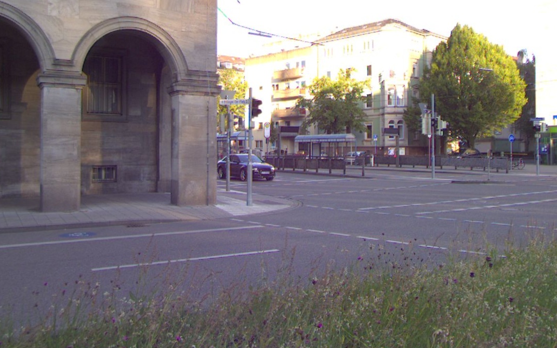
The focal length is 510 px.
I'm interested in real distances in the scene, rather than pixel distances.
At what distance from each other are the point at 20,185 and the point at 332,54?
57.8 meters

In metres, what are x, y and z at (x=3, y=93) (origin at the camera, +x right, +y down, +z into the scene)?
(-8.37, -2.34, 15.28)

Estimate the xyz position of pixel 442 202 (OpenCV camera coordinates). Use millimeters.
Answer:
(4961, 829, 15690)

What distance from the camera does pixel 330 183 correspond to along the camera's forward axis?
78.3 ft

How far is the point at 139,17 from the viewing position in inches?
546

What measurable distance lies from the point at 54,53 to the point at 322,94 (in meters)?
50.4

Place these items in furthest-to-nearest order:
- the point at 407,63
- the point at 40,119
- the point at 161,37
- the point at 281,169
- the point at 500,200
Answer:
the point at 407,63, the point at 281,169, the point at 500,200, the point at 161,37, the point at 40,119

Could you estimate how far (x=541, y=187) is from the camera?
64.8 feet

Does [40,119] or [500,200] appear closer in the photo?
[40,119]

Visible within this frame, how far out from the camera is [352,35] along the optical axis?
218 ft

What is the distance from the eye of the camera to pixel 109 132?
1701 cm

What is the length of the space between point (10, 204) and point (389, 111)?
177ft

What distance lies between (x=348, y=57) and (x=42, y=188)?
5831 centimetres

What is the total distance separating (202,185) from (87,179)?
4336 mm

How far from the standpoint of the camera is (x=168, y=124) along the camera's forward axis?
15.1m

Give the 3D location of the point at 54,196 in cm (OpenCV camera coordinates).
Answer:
(-574, 53, 1302)

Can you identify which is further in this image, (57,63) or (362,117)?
(362,117)

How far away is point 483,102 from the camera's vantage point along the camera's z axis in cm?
5623

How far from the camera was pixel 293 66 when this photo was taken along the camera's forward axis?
236 feet

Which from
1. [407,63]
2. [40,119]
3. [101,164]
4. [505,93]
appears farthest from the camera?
[407,63]

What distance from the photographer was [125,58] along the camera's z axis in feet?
56.1

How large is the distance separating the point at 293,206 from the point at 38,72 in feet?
25.3

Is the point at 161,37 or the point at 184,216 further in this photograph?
the point at 161,37
